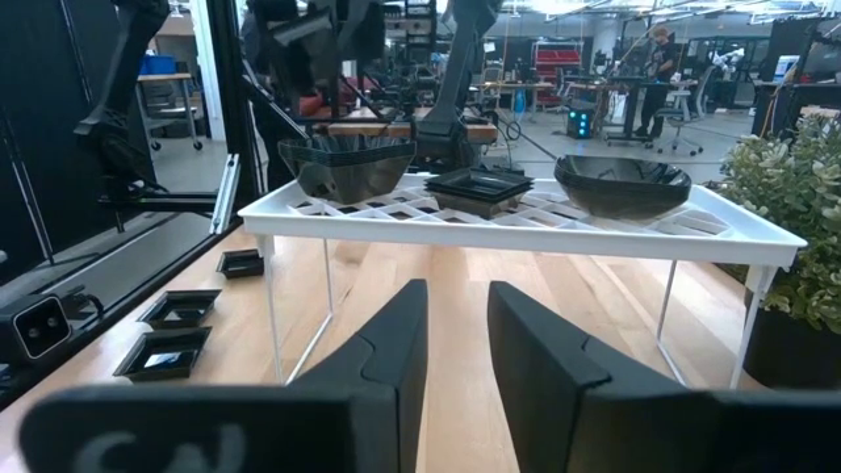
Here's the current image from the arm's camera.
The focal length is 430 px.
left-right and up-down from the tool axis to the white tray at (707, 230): right by 18.1 centimeters / down by 4.0 centimeters
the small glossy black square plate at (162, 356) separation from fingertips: 36.2 centimeters
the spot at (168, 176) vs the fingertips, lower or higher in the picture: higher
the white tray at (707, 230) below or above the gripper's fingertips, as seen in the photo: above
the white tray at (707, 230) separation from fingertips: 25.4 centimeters
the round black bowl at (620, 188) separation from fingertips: 22.1 centimeters
